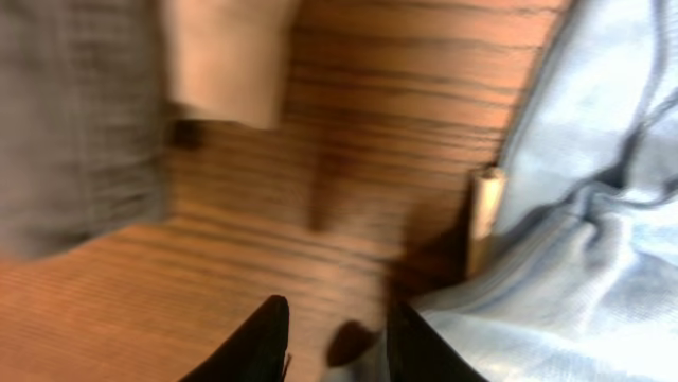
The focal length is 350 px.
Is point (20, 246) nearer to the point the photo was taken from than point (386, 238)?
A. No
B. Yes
B
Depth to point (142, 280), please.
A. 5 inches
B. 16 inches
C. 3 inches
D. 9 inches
A
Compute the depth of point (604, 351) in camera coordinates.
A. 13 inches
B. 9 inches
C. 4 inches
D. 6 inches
C
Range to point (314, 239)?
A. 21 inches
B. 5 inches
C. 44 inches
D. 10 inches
B
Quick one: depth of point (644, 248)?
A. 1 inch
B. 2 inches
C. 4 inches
C
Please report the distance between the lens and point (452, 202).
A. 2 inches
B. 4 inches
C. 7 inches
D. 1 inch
B
